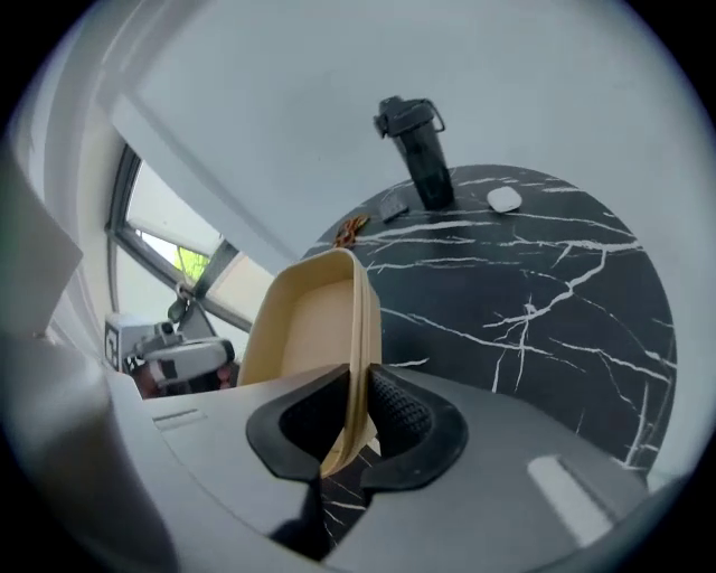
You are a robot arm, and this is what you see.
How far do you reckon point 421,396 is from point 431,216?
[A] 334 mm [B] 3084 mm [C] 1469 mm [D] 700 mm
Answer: [A] 334 mm
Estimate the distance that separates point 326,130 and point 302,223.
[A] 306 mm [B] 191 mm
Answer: [A] 306 mm
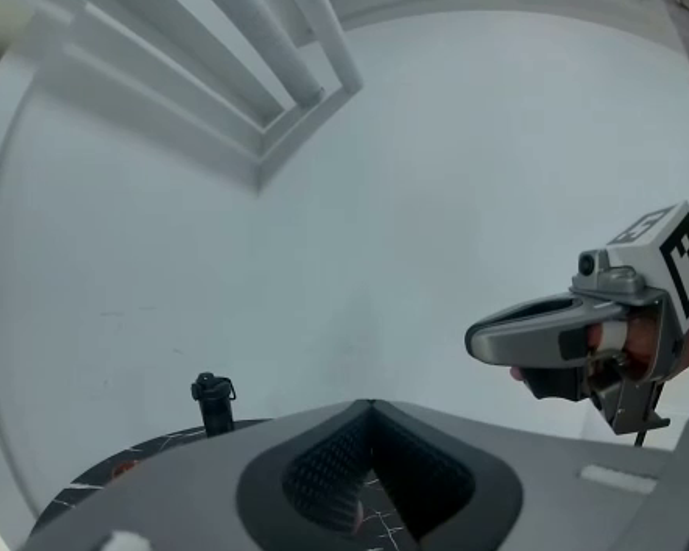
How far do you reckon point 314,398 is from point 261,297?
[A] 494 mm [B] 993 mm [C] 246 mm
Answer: [A] 494 mm
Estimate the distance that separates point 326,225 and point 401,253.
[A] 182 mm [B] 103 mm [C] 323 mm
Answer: [C] 323 mm
